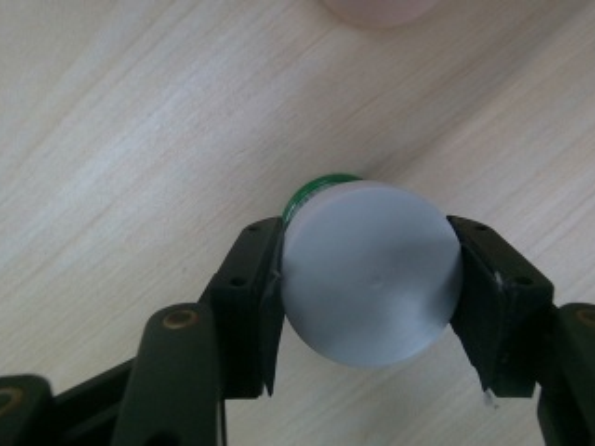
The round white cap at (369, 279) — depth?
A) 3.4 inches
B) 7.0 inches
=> A
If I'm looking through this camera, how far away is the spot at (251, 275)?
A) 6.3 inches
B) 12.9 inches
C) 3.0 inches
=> C
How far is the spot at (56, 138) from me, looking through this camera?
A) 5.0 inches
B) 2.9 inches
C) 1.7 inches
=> A
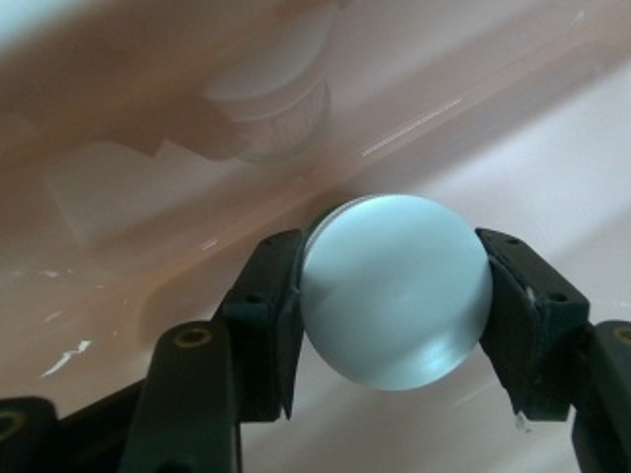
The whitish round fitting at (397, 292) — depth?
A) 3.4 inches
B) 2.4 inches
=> A
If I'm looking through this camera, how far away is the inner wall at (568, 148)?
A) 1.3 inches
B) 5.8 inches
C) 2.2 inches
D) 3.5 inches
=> B
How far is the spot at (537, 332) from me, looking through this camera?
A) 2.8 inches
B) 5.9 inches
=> A
